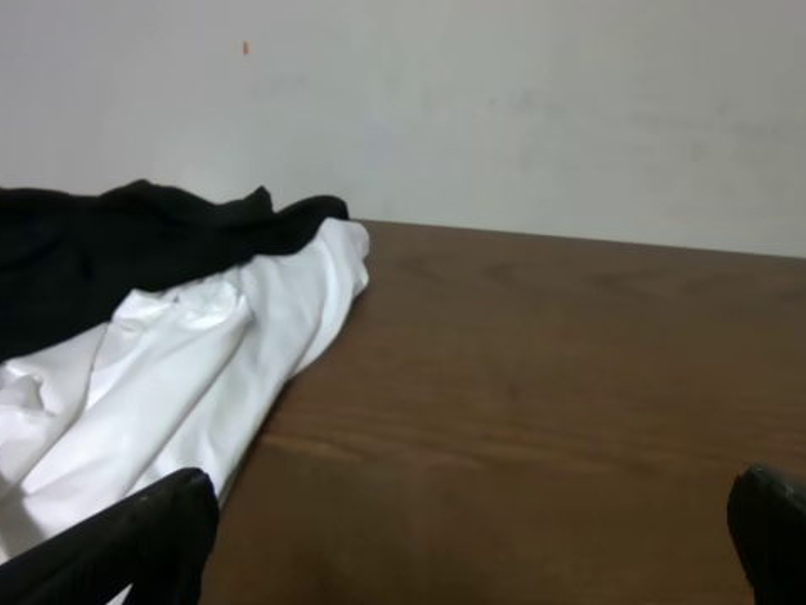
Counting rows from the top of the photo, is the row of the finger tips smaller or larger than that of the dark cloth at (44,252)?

The row number is larger for the finger tips.

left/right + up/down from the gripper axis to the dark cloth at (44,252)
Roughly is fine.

The sideways and vertical offset from the gripper's axis to the dark cloth at (44,252) is 297 mm to the left and 60 mm down.

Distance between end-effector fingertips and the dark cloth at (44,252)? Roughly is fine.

Measured from the fingertips, the dark cloth at (44,252) is 410 mm away.

